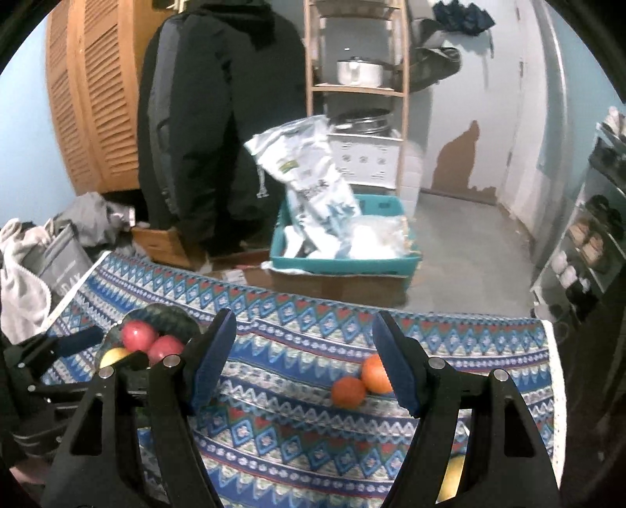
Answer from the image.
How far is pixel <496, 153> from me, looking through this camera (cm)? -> 114.9 cm or so.
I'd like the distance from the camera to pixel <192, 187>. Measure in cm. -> The camera is 57.0 cm from pixel <192, 187>.
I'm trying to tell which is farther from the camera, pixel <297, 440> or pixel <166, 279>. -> It's pixel <166, 279>.
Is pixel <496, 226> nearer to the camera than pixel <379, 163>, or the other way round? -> Pixel <379, 163> is closer to the camera.
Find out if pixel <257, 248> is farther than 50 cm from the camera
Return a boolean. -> True
